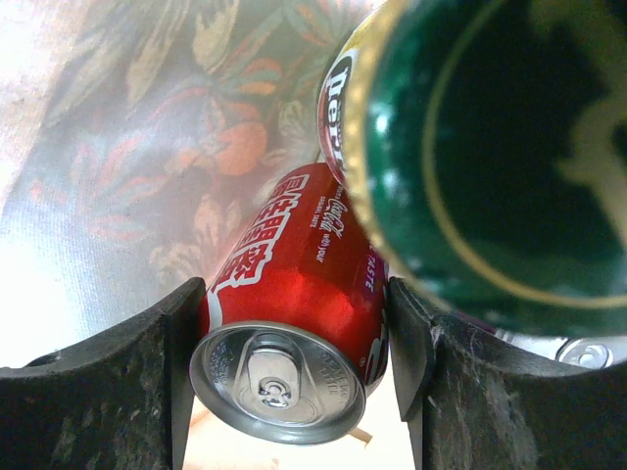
the red cola can fingertip range	5 centimeters
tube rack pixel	not in frame
